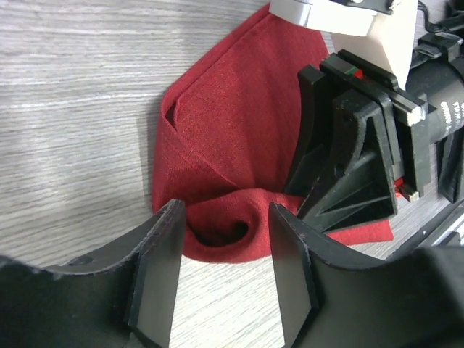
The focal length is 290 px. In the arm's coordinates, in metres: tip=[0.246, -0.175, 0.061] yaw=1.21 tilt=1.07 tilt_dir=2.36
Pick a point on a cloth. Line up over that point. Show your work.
Cloth: at (229, 122)
Where the gripper would land: (189, 207)
Offset right in the image: about 0.037 m
Offset up in the image: about 0.061 m
Image right, in the arm's axes = (cos(yaw), sin(yaw)) = (cos(1.21), sin(1.21)) = (0.353, 0.936)
Image up, in the arm's axes = (-sin(yaw), cos(yaw)) = (-0.936, 0.353)
Move = offset right * image right + offset up * image up = 0.037 * (0.353, 0.936) + 0.061 * (-0.936, 0.353) = (-0.044, 0.056) m
Target = tip + move = (0.246, -0.175) + (-0.044, 0.056) = (0.202, -0.119) m
Distance to move = sqrt((-0.044)^2 + 0.056^2) = 0.071 m
Lined up to begin with (within 0.02 m)? 0.071 >= 0.02, so no
